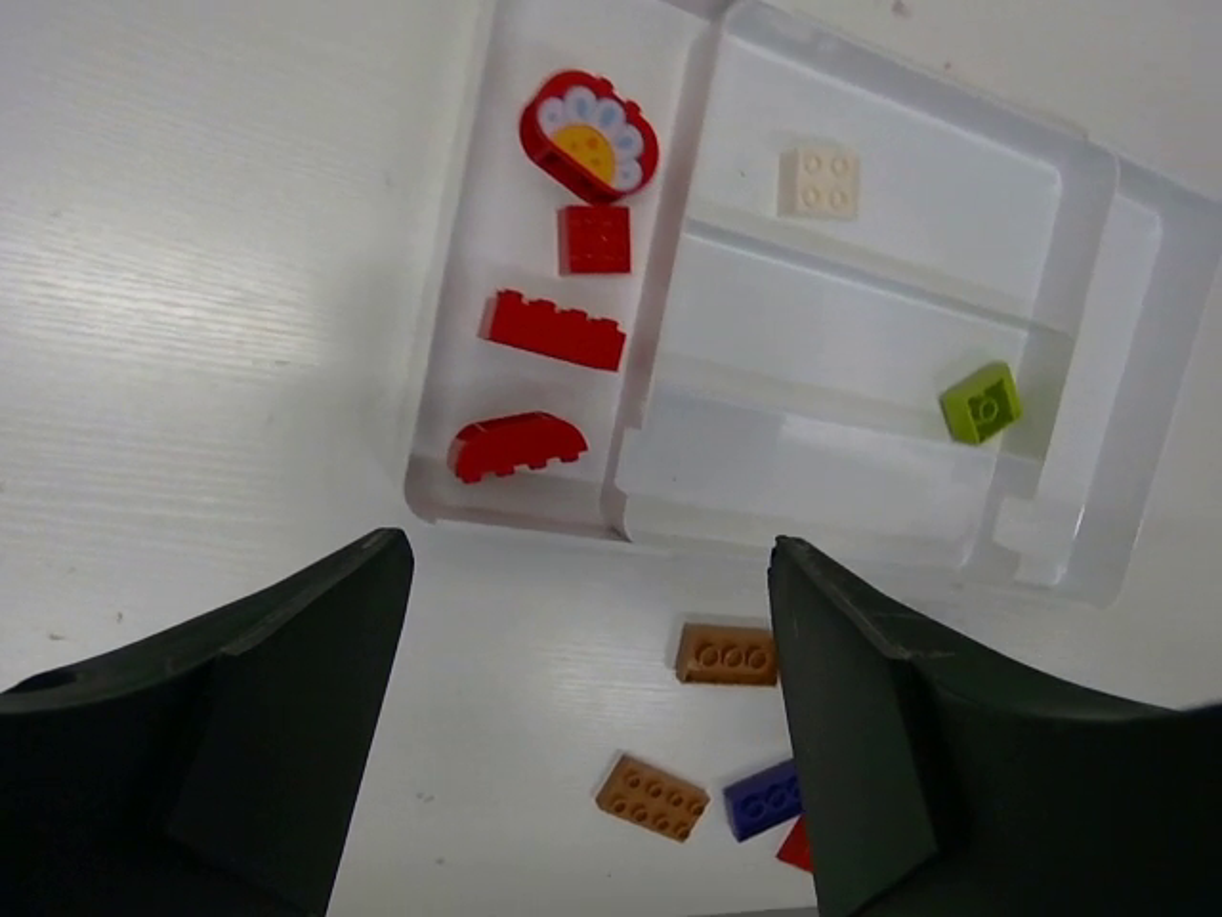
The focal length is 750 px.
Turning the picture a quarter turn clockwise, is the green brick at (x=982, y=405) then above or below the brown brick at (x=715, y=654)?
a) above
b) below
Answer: b
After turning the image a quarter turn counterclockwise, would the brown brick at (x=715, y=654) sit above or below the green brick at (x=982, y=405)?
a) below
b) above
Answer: a
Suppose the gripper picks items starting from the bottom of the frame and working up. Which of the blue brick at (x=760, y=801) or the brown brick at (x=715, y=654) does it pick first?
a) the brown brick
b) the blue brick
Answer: b
